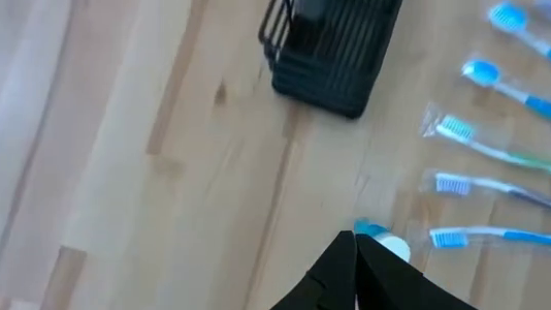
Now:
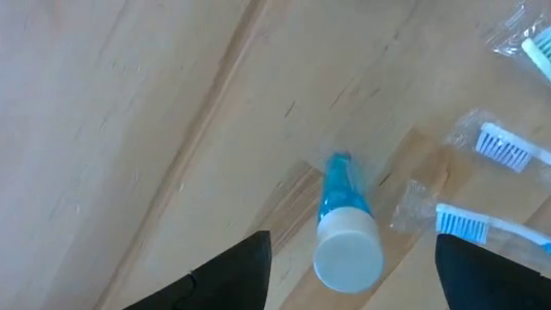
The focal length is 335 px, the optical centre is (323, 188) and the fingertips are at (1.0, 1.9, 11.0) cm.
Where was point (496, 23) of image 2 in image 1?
[419, 123]
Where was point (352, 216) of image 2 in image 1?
[388, 234]
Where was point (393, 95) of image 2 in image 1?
[379, 176]
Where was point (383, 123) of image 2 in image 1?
[379, 193]
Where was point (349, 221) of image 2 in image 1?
[389, 235]
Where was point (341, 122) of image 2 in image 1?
[353, 200]
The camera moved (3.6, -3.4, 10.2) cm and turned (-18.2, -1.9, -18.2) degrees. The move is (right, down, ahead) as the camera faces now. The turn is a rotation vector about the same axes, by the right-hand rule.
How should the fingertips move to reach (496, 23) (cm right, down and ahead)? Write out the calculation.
Same point in image 1: (419, 123)
Lens distortion: small, but the shift is too small to rely on once the turn is undone
Depth ≈ 16.1 cm
Right of the camera = (x - centre x) · depth / focal length = (496 - 323) · 16.1 / 335 = 8.3 cm
Down from the camera = (y - centre y) · depth / focal length = (23 - 188) · 16.1 / 335 = -7.9 cm
From the fingertips = (right, down, depth) - fingertips = (8.3, -7.9, 16.1) - (1.0, 1.9, 11.0) = (7.3, -9.8, 5.1) cm
Is that point where the fingertips would close? no
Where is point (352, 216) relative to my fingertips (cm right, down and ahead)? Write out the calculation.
Same point in image 1: (388, 234)
Lens distortion: small
With the camera's turn undone = (388, 234) rotated by (18.2, 1.9, 18.2) degrees = (399, 148)
Disparity in y = 148 - 216 = -68 px
Pixels from centre = 148 - 188 = -40 px
Depth = (focal length · move down - pixels from centre · move ahead) / disparity = (335 · (-3.4) - (-40) · 10.2) / (-68) = (-1139 - (-408)) / (-68) = -731 / (-68) = 10.8 cm
Right of the camera = (x - centre x) · depth / focal length = (352 - 323) · 10.8 / 335 = 0.9 cm
Down from the camera = (y - centre y) · depth / focal length = (216 - 188) · 10.8 / 335 = 0.9 cm
From the fingertips = (right, down, depth) - fingertips = (0.9, 0.9, 10.8) - (1.0, 1.9, 11.0) = (-0.1, -1.0, -0.2) cm
Is that point where the fingertips would close? yes
